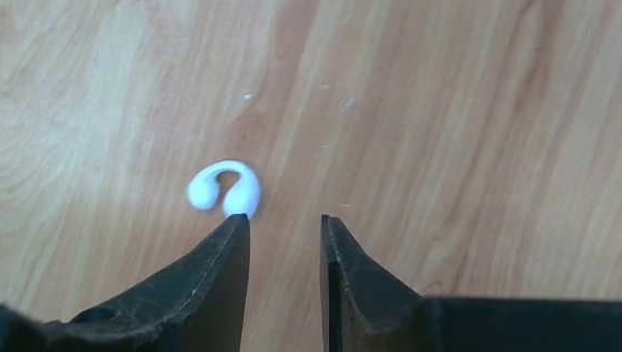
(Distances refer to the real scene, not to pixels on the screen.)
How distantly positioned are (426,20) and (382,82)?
0.030 metres

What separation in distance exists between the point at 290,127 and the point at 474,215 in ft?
0.284

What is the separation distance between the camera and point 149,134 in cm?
18.4

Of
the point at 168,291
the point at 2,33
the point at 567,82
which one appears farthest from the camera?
the point at 567,82

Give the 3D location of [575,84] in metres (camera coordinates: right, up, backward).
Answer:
(0.109, 0.038, -0.196)

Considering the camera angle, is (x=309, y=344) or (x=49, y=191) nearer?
(x=49, y=191)

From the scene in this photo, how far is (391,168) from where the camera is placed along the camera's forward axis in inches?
7.68

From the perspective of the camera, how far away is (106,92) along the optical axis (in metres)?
0.180

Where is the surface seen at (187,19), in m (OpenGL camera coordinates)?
(-0.048, 0.060, -0.179)

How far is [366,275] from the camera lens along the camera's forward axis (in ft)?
0.310

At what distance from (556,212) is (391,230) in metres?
0.073

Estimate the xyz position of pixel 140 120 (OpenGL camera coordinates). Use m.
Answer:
(-0.067, 0.022, -0.183)

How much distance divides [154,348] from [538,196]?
18.3 centimetres

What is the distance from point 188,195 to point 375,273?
0.112 m

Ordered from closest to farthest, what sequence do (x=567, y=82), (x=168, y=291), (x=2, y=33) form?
(x=168, y=291)
(x=2, y=33)
(x=567, y=82)

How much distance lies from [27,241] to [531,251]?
21.2 cm

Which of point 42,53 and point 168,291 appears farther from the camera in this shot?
point 42,53

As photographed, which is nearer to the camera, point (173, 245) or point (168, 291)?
point (168, 291)

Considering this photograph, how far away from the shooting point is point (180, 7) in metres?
0.178

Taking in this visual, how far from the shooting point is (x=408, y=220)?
7.85 inches

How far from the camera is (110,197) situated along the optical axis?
0.187m

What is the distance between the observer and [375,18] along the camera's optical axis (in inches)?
7.28

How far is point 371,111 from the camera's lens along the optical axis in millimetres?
191
